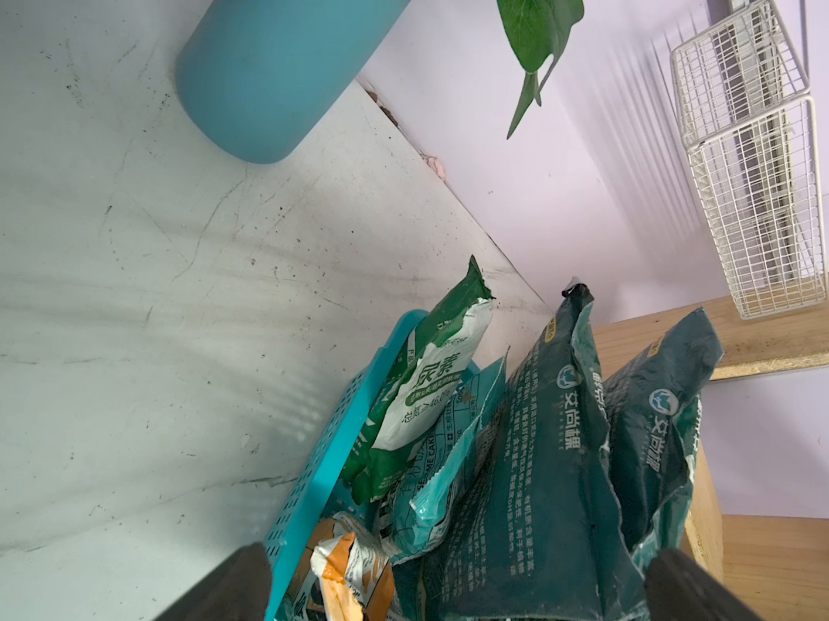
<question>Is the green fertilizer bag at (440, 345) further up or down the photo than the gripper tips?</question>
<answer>up</answer>
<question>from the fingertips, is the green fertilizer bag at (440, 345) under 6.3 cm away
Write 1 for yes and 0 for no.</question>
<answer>0</answer>
